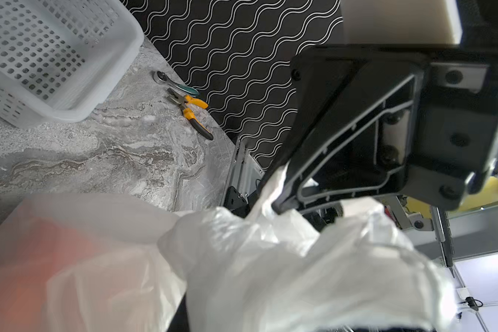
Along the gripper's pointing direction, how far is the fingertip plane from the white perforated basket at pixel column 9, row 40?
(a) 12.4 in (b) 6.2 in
(a) 12.4 in
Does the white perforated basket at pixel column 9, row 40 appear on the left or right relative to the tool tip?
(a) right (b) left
(b) left
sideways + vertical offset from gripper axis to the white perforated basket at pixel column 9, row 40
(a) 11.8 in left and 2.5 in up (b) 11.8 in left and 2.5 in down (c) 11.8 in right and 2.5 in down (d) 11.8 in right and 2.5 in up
(a) 11.8 in left and 2.5 in up
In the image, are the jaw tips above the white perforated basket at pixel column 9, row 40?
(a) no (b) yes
(a) no
